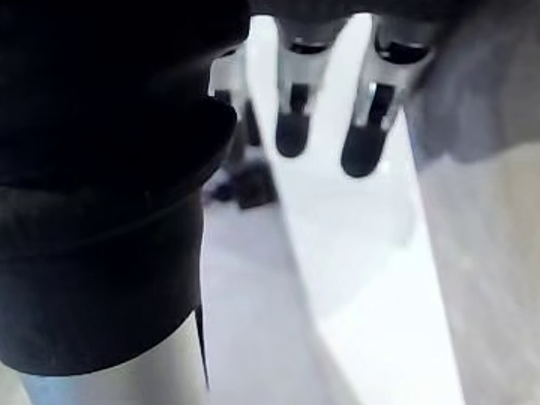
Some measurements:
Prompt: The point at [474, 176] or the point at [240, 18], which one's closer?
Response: point at [240, 18]

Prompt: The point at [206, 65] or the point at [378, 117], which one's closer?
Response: point at [206, 65]

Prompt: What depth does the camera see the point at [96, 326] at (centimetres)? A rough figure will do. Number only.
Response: 8

